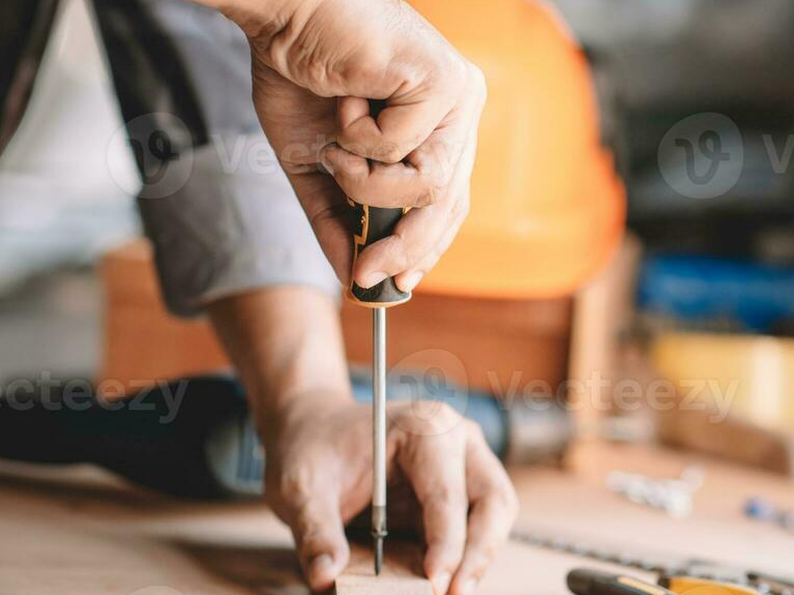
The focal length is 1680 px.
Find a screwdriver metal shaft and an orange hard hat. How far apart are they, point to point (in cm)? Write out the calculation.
Screwdriver metal shaft: pixel (380, 436), depth ~ 70.7 cm
Orange hard hat: pixel (519, 127), depth ~ 110.8 cm
Difference in the image plane ~ 15.8 cm
Depth difference = 110.8 - 70.7 = 40.1 cm
Straight-line distance = sqrt(difference in the image plane**2 + depth difference**2) = sqrt(15.8**2 + 40.1**2) = 43.1 cm
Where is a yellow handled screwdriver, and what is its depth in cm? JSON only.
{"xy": [376, 302], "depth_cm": 67.6}
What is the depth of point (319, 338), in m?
0.815
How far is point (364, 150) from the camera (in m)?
0.656
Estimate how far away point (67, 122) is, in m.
1.391
